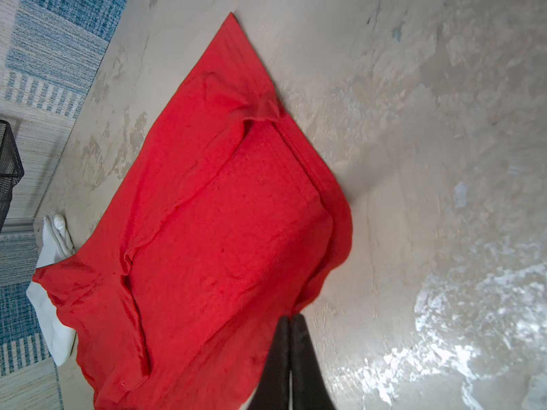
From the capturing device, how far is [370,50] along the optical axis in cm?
17.3

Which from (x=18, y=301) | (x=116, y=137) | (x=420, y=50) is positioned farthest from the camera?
(x=18, y=301)

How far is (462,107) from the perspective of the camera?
0.140 meters

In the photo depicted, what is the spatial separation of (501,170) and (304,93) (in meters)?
0.154

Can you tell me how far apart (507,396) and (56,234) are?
741mm

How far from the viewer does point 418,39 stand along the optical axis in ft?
0.505

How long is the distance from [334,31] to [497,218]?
177mm

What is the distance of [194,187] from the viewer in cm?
27.8

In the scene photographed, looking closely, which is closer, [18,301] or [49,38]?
[49,38]

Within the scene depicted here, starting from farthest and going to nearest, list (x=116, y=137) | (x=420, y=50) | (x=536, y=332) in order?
(x=116, y=137)
(x=420, y=50)
(x=536, y=332)

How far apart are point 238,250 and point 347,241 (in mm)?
119

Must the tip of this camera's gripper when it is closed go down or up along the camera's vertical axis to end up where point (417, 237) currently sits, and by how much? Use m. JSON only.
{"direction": "up", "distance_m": 0.028}

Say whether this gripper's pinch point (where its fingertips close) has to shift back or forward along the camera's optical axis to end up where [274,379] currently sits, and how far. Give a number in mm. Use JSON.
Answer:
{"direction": "back", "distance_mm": 30}

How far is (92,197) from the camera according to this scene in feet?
1.560

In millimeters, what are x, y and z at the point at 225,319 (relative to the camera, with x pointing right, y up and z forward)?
(-52, -119, 262)

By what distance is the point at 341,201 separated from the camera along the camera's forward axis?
0.186 meters

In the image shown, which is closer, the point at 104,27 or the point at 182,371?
the point at 182,371

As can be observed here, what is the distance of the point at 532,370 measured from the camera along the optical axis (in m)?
0.123

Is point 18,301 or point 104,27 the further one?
point 18,301

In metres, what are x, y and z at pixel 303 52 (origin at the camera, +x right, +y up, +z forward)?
(0.028, 0.130, 0.206)

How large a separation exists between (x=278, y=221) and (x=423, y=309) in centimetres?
13.1

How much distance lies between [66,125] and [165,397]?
56.9 centimetres

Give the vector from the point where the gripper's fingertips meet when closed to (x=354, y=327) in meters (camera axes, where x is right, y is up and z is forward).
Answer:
(0.060, -0.043, 0.088)

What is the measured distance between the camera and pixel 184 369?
0.999 feet

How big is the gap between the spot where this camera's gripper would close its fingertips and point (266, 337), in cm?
13.9

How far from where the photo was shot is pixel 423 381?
0.509 feet

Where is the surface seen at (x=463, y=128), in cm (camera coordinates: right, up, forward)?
(12.4, 4.7, 14.0)
